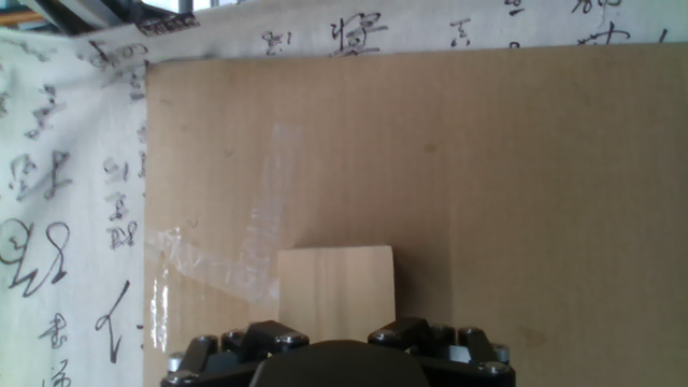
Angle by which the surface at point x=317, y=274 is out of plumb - 89°
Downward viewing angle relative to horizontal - 84°
